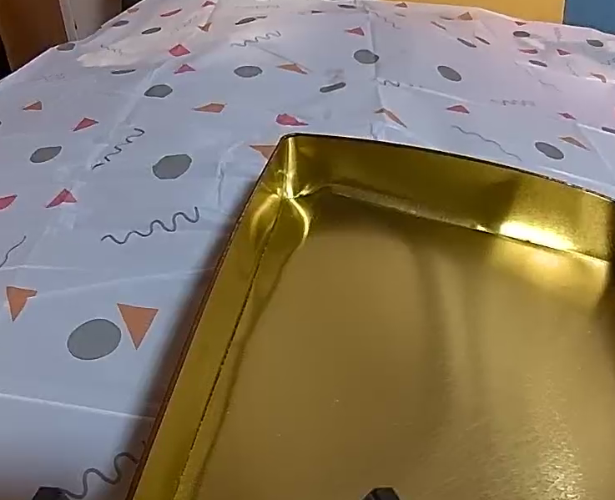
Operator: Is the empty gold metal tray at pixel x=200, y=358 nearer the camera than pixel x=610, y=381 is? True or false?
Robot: true
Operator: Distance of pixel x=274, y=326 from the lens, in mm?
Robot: 271 mm
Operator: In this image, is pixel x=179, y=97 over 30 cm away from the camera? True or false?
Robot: true
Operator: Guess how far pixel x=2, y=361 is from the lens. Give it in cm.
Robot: 24.9 cm
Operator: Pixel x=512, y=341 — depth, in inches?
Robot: 10.8 in
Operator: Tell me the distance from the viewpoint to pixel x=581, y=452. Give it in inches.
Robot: 8.8 in
